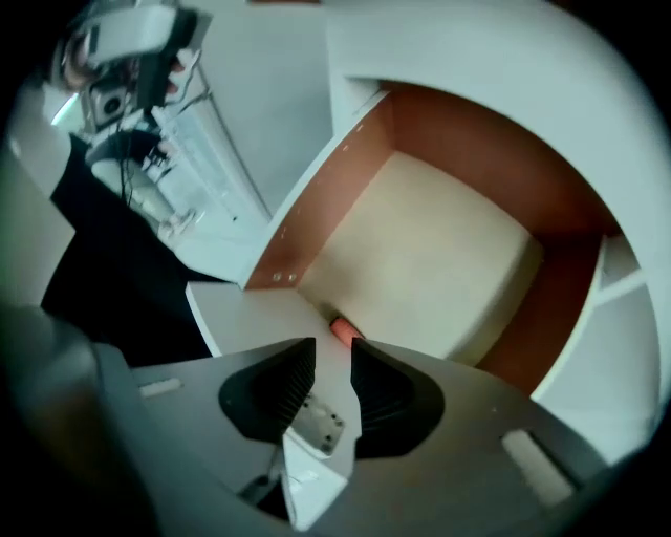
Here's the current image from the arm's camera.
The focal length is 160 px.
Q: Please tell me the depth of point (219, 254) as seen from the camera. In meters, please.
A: It's about 0.912 meters away.
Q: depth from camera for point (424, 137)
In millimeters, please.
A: Estimated at 156 millimeters.
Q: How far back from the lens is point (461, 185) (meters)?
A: That's 0.174 meters.
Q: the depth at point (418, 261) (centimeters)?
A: Depth: 19.3 centimeters.
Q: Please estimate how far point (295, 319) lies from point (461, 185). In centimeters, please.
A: Estimated: 28.9 centimeters.
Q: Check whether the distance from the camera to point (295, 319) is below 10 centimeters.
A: Nope.
